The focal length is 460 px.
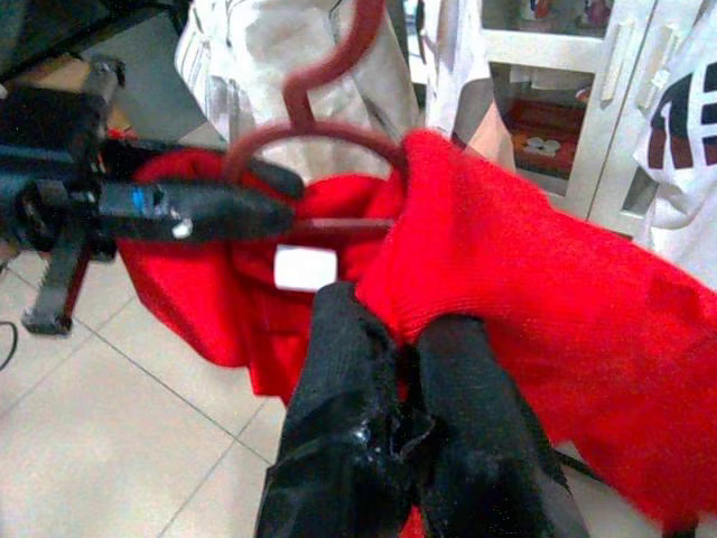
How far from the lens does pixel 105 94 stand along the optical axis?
0.177 metres

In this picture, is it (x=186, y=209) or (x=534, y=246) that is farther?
(x=186, y=209)

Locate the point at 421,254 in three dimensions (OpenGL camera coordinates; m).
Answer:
(0.011, 0.001, -0.075)

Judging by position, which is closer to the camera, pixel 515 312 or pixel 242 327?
pixel 515 312

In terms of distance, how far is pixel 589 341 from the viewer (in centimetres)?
8.9

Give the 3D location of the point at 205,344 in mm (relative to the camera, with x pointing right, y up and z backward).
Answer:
(-71, -39, -214)

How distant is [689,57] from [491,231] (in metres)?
0.505

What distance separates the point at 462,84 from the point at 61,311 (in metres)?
0.337

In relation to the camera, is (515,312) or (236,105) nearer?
(515,312)

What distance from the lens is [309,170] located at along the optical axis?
480 mm

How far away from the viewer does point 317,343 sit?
0.228ft

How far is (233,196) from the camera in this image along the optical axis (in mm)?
170

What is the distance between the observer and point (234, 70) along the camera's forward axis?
0.503 m

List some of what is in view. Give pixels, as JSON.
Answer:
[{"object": "hook", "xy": [326, 79]}]

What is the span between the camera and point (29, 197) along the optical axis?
0.150 meters

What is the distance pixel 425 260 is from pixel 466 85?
0.342m

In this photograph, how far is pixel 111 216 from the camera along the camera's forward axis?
0.162m

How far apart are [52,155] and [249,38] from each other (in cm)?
33.5
